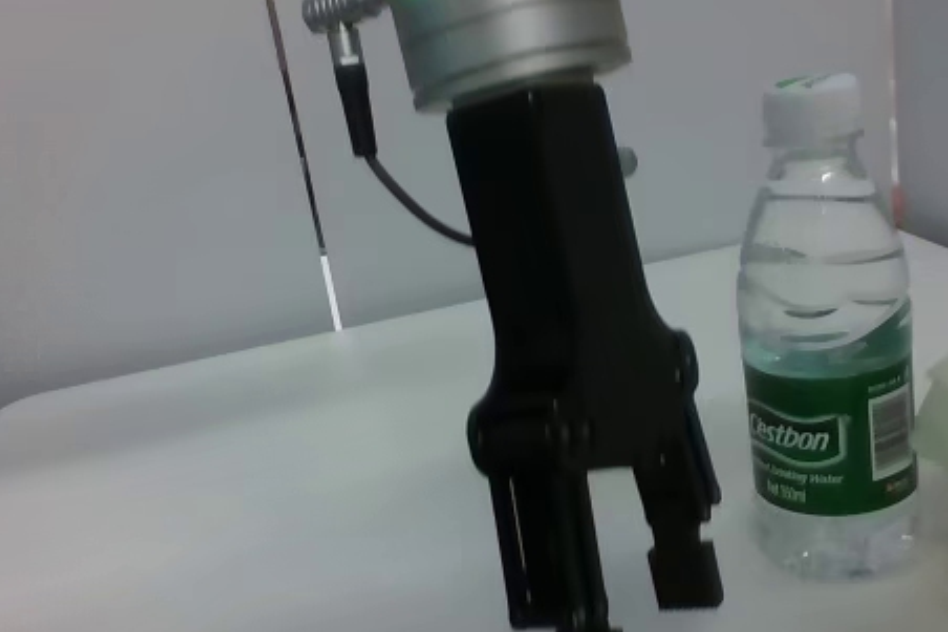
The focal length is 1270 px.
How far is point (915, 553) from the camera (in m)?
0.48
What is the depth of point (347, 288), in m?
0.85
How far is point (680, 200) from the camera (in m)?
0.88
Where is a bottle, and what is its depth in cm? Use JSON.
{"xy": [827, 316], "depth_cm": 43.1}
